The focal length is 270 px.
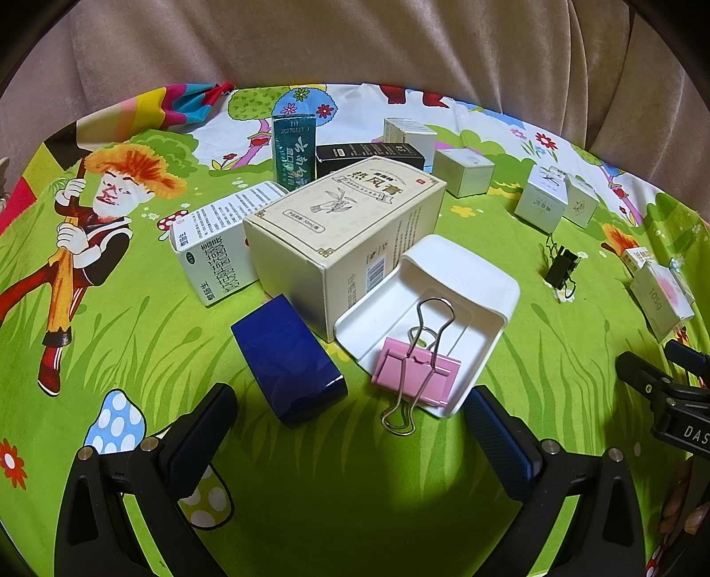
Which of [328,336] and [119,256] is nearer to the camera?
[328,336]

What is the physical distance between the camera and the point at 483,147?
29.9 cm

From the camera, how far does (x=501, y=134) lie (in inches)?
11.87

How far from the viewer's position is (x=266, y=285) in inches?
5.41

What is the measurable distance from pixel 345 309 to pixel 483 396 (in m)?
0.070

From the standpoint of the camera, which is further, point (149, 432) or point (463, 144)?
point (463, 144)

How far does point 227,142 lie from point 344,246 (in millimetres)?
335

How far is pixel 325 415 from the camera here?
109mm

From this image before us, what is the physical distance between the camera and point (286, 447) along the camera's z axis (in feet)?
0.327

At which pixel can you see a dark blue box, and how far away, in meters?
(289,360), 0.099 meters

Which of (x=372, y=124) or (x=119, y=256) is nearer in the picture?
(x=119, y=256)

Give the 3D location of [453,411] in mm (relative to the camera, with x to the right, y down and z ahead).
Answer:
(44, 45, 105)

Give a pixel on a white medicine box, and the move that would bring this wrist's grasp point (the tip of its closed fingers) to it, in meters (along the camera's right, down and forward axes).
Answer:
(218, 244), offset (-0.065, -0.065, -0.008)

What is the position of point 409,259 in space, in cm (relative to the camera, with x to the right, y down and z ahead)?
(2.9, -2.3, 13.2)

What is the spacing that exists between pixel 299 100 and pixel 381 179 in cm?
33.3

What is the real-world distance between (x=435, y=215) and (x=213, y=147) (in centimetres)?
31.9

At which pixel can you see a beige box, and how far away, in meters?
(346,222), 0.106 meters

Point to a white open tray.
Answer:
(462, 284)

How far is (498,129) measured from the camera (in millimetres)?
304

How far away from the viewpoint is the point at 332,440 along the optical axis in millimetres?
102

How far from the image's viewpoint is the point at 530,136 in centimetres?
30.4

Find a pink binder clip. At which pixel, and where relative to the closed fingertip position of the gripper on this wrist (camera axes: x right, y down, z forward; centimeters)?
(415, 377), offset (2.6, -0.6, -2.7)
